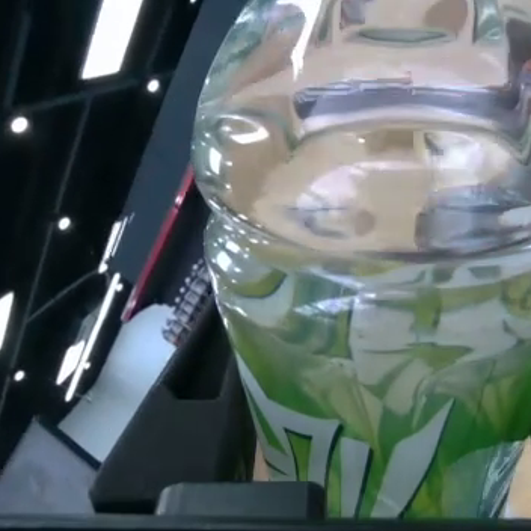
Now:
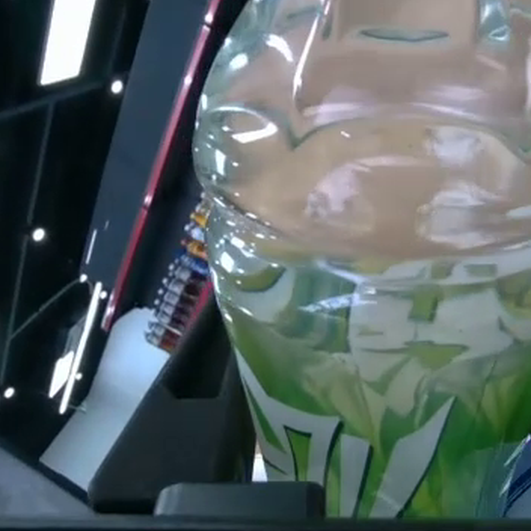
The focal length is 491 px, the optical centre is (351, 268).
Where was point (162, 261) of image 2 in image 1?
[187, 260]
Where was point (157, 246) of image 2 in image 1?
[184, 244]
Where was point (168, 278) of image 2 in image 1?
[190, 277]
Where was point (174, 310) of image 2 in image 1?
[193, 309]
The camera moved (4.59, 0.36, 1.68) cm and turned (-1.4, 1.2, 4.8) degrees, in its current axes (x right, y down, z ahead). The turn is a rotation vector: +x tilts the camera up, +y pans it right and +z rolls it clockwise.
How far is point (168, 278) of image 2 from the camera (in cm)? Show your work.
Same point in image 1: (190, 277)
Lens distortion: small
Without the rotation = (190, 277) rotated by (1.4, -1.2, -4.8) degrees = (179, 279)
Parallax in x = 179 - 168 = 11 px
Pixels from centre = 179 - 351 = -172 px
Depth = (focal length · move right - pixels from centre · move ahead) / parallax = (491 · 4.59 - (-172) · 1.68) / 11 = (2253.69 - (-288.96)) / 11 = 2542.65 / 11 = 231.2 cm
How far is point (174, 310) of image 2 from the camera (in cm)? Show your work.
Same point in image 1: (193, 309)
Lens distortion: small
Without the rotation = (193, 309) rotated by (1.4, -1.2, -4.8) degrees = (185, 311)
Parallax in x = 185 - 174 = 11 px
Pixels from centre = 185 - 351 = -166 px
Depth = (focal length · move right - pixels from centre · move ahead) / parallax = (491 · 4.59 - (-166) · 1.68) / 11 = (2253.69 - (-278.88)) / 11 = 2532.57 / 11 = 230.2 cm
